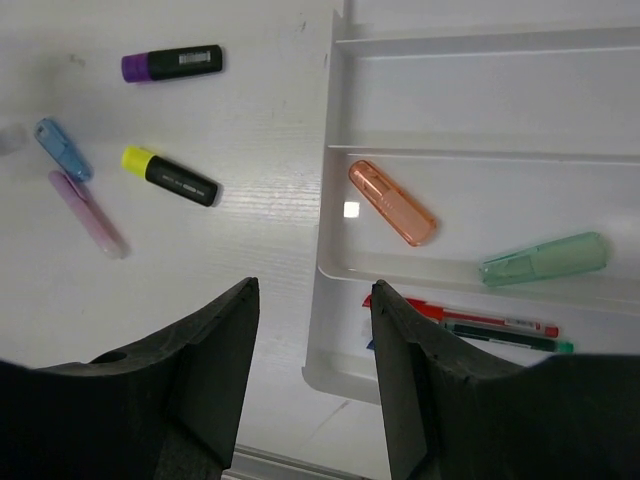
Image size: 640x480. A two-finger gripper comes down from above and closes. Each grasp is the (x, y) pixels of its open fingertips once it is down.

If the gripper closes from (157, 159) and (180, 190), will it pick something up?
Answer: No

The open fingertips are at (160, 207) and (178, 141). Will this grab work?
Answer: Yes

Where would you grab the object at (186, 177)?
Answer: [[164, 198], [178, 153]]

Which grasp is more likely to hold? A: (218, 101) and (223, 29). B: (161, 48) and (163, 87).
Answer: B

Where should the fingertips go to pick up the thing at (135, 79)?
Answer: [[173, 41], [174, 91]]

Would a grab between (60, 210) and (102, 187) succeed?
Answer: Yes

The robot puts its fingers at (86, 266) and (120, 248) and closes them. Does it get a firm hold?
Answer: No

